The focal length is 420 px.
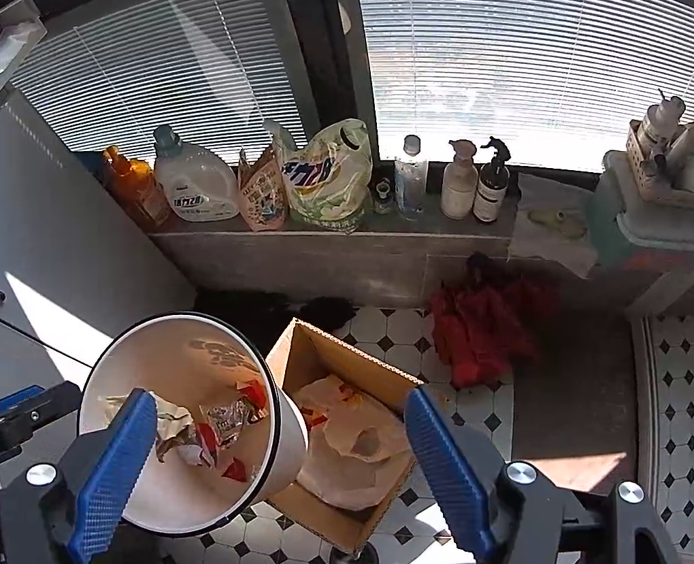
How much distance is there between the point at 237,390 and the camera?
0.605 m

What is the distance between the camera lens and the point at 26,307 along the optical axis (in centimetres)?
51.5

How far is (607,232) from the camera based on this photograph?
67.8 cm

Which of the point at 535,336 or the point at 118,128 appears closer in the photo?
the point at 118,128

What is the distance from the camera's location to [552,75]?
574 millimetres

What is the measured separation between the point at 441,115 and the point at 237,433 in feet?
2.047

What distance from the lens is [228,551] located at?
888 millimetres

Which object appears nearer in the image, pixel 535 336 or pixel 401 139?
pixel 401 139

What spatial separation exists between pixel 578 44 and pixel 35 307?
967 millimetres

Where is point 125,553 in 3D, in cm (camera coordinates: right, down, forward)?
(-49.5, 65.6, 73.7)

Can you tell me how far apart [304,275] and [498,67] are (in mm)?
649

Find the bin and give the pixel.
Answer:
(192, 430)

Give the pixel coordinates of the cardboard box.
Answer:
(351, 447)

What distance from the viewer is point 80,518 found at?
5.8cm

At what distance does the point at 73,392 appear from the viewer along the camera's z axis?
0.205m

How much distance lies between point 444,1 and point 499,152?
0.261 m

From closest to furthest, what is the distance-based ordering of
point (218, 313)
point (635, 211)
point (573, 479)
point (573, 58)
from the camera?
point (573, 58)
point (635, 211)
point (573, 479)
point (218, 313)

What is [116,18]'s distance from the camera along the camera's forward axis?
0.502 m

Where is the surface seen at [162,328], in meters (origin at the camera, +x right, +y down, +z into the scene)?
(-0.208, 0.054, 0.443)
